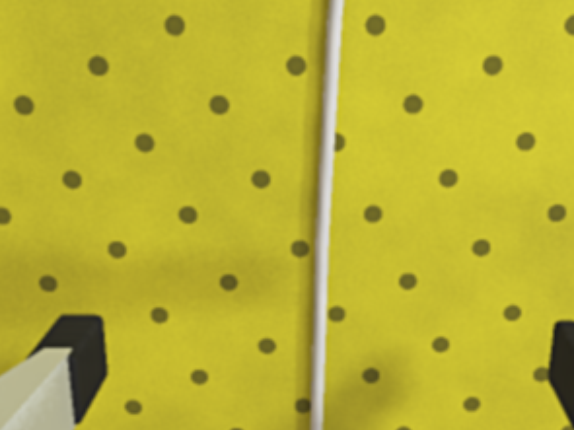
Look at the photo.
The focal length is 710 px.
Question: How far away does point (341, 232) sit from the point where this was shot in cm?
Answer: 18.8 cm.

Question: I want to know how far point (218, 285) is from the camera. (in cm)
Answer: 19.6 cm.

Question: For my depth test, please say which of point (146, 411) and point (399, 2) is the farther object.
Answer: Point (146, 411).

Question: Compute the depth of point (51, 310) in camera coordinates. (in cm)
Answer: 20.1 cm.

